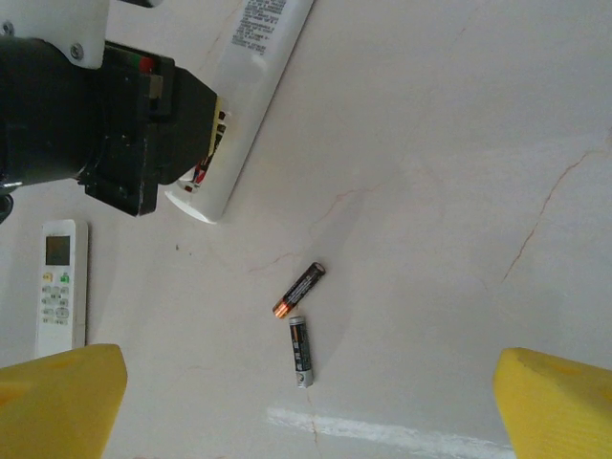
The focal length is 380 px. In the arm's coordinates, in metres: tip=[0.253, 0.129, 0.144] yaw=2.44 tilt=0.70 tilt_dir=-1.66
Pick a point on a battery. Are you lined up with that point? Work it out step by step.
Battery: at (313, 274)
Spot straight below the gripper: (410, 308)
Gap right in the image ~ -0.057 m
Gap up in the image ~ 0.018 m
Image right, in the arm's axes = (cos(yaw), sin(yaw)) = (cos(2.44), sin(2.44)) = (-0.764, 0.645)
Image up, in the arm's axes = (-sin(yaw), cos(yaw)) = (-0.645, -0.764)
Move = gap right * image right + gap up * image up = -0.057 * (-0.764, 0.645) + 0.018 * (-0.645, -0.764) = (0.032, -0.051) m
Target = tip + move = (0.253, 0.129) + (0.032, -0.051) = (0.285, 0.078) m
Distance to move = sqrt(0.032**2 + (-0.051)**2) = 0.060 m
Lined up (within 0.02 m)? 0.060 >= 0.02, so no
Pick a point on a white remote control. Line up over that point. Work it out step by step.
White remote control: at (62, 292)
Spot straight below the gripper: (410, 308)
Gap right in the image ~ -0.299 m
Gap up in the image ~ -0.001 m
Image right, in the arm's axes = (cos(yaw), sin(yaw)) = (cos(2.44), sin(2.44)) = (-0.764, 0.645)
Image up, in the arm's axes = (-sin(yaw), cos(yaw)) = (-0.645, -0.764)
Move = gap right * image right + gap up * image up = -0.299 * (-0.764, 0.645) + (-0.001) * (-0.645, -0.764) = (0.229, -0.192) m
Target = tip + move = (0.253, 0.129) + (0.229, -0.192) = (0.482, -0.063) m
Distance to move = sqrt(0.229**2 + (-0.192)**2) = 0.299 m
Lined up to begin with (within 0.02 m)? 0.299 >= 0.02, so no
